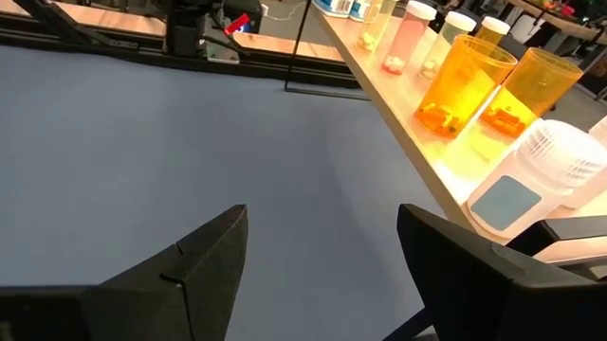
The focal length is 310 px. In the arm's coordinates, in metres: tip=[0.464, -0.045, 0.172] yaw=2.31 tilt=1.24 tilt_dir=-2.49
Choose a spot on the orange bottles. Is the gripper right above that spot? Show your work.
Orange bottles: pixel (470, 80)
Going straight down, the gripper lands: below the image
Gap right in the image ≈ 0.104 m
Gap up in the image ≈ 0.129 m
Image right, in the arm's axes = (cos(yaw), sin(yaw)) = (cos(2.31), sin(2.31)) = (-0.674, 0.739)
Image up, in the arm's axes = (-sin(yaw), cos(yaw)) = (-0.739, -0.674)
Move = gap right · image right + gap up · image up = 0.104 · (-0.674, 0.739) + 0.129 · (-0.739, -0.674) = (-0.165, -0.010) m
New position = tip + move = (0.464, -0.045) + (-0.165, -0.010) = (0.299, -0.055) m
Distance to move = √((-0.165)² + (-0.010)²) = 0.165 m
Lined up (within 0.02 m)? 0.165 ≥ 0.02, so no
